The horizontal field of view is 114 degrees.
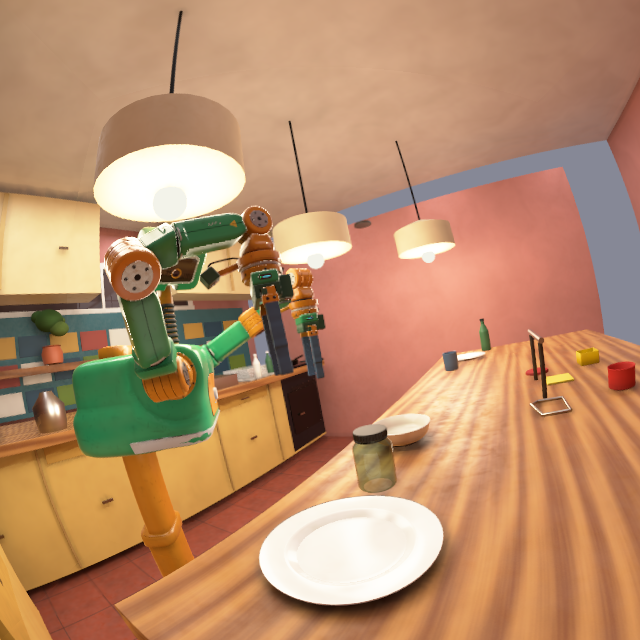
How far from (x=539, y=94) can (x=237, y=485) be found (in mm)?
3932

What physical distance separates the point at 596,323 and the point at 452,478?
9.543ft

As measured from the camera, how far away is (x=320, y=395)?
3806mm

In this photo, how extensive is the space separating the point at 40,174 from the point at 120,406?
7.294ft

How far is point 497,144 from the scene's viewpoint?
2.402 m

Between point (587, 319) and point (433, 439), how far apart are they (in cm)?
271.3

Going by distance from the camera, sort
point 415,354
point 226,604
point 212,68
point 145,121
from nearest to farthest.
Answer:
point 226,604 → point 145,121 → point 212,68 → point 415,354

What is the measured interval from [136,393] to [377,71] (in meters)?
1.973

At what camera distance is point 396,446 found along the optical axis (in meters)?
0.749

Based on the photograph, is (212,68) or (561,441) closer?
(561,441)

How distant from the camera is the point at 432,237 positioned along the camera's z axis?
205.4cm

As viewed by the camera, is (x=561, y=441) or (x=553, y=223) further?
(x=553, y=223)

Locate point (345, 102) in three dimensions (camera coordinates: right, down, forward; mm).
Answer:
(165, -1409, 1759)

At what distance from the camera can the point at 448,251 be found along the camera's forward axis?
2.968m

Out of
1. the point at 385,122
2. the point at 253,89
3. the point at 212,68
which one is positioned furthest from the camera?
the point at 385,122

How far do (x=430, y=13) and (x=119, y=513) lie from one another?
3.313 metres

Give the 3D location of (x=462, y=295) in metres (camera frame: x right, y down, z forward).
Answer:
(1.386, -0.238, 2.925)

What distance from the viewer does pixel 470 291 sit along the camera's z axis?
2.882 metres

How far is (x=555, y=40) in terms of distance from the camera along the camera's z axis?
1022 mm

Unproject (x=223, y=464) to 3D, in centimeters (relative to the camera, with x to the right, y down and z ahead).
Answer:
(-77.4, 115.9, 233.2)

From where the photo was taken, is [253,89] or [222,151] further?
[253,89]

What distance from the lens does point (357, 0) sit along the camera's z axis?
943mm

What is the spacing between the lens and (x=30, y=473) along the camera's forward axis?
1108 mm
